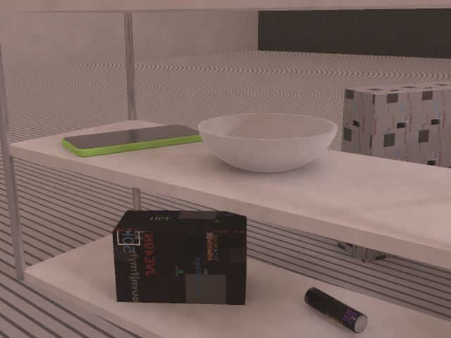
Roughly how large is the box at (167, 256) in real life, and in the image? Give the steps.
Actual span ≈ 13.1 cm
Edges: (113, 256), (246, 258)
Apparent span = √((246 − 113)² + (258 − 256)²) = 133 px
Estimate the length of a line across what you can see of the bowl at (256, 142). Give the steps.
Actual span ≈ 10.7 cm
Edges: (204, 142), (330, 142)
Apparent span = 330 − 204 = 126 px
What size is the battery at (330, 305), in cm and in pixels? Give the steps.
Actual span ≈ 6.6 cm
Edges: (307, 292), (365, 326)
Apparent span = √((365 − 307)² + (326 − 292)²) = 67 px
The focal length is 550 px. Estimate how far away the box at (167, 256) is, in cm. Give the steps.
Distance from the camera = focal length × actual span / apparent span = 550 × 13.1 / 133 = 54.2 cm
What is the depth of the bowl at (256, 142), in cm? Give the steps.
Distance from the camera = focal length × actual span / apparent span = 550 × 10.7 / 126 = 46.7 cm
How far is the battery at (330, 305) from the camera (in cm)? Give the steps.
Distance from the camera = focal length × actual span / apparent span = 550 × 6.6 / 67 = 54.2 cm
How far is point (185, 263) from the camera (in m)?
0.540
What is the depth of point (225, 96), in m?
2.063
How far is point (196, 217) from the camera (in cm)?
57.0
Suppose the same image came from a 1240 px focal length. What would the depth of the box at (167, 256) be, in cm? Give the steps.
Distance from the camera = focal length × actual span / apparent span = 1240 × 13.1 / 133 = 122.1 cm
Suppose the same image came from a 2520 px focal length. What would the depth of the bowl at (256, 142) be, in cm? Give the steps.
Distance from the camera = focal length × actual span / apparent span = 2520 × 10.7 / 126 = 214.0 cm
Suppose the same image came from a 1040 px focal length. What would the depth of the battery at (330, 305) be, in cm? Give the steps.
Distance from the camera = focal length × actual span / apparent span = 1040 × 6.6 / 67 = 102.4 cm
